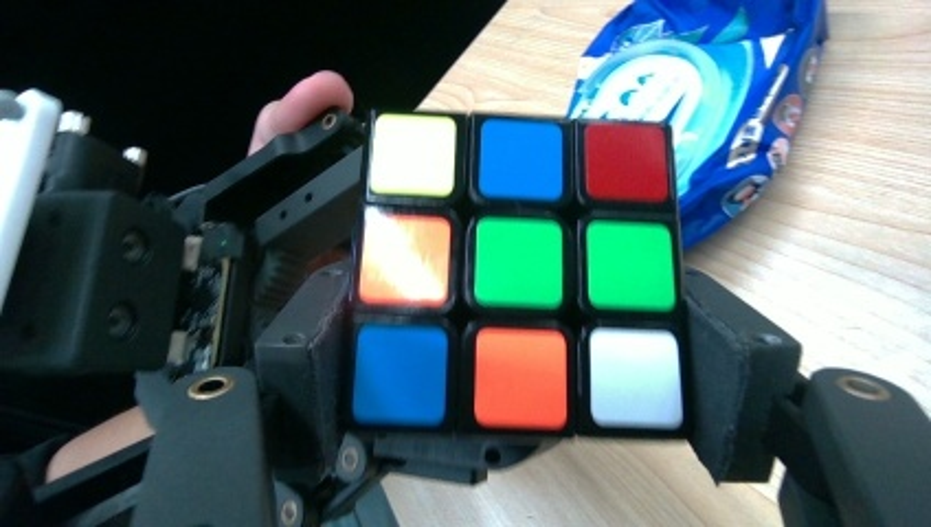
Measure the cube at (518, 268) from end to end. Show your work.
Actual size ≈ 1.6 cm
Endpoints: (518, 218), (518, 308)
Size in the image = 308 − 218 = 90 px
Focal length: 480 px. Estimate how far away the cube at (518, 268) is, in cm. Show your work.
Distance from the camera = focal length × actual size / size in the image = 480 × 1.6 / 90 = 8.5 cm
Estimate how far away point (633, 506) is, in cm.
19.1
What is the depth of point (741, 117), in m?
0.215
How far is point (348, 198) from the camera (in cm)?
12.9
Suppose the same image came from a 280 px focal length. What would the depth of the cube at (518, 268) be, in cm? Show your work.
Distance from the camera = focal length × actual size / size in the image = 280 × 1.6 / 90 = 5.0 cm
